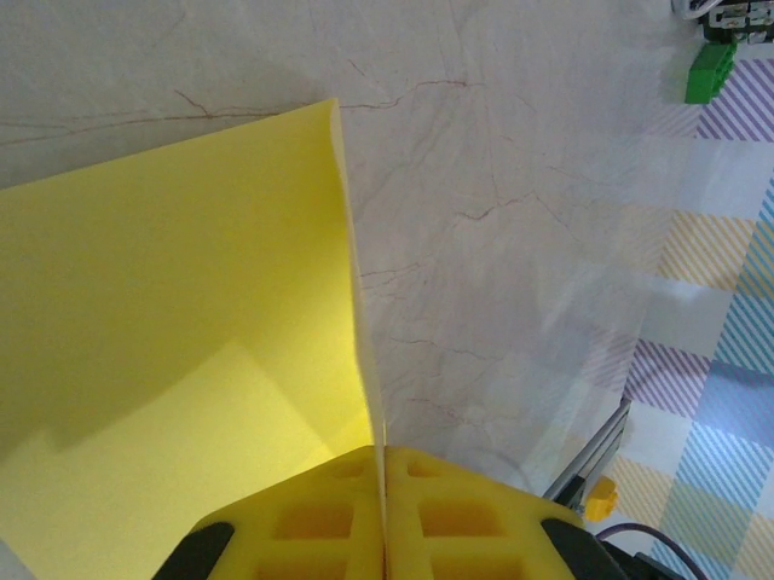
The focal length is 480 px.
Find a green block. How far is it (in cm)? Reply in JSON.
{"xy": [712, 73], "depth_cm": 40.7}
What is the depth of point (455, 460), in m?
0.239
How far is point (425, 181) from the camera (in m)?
0.157
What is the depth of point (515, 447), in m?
0.309
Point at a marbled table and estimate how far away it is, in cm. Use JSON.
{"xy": [508, 181], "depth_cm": 20.3}
